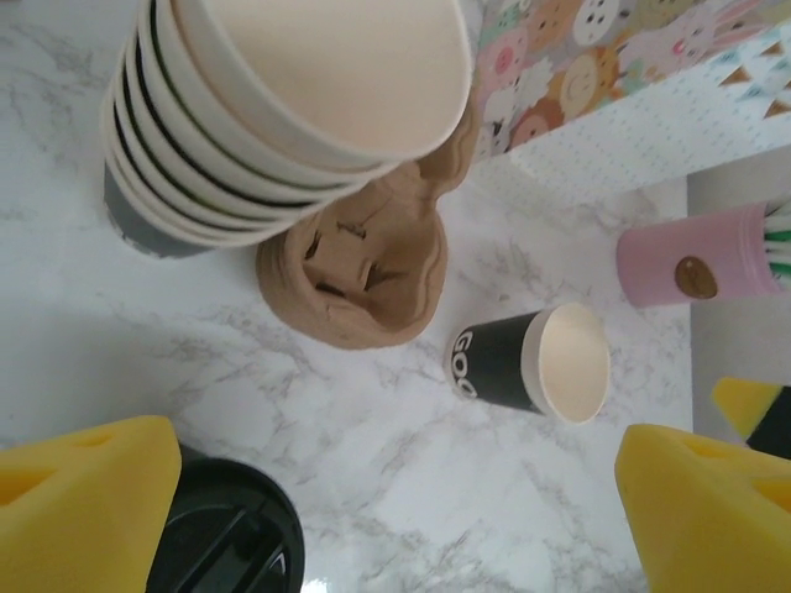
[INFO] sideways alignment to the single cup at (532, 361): 88 mm to the right
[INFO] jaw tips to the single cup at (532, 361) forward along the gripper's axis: 194 mm
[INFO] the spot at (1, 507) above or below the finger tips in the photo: below
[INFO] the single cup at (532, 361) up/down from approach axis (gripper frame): 127 mm down
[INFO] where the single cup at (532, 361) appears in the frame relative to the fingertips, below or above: above
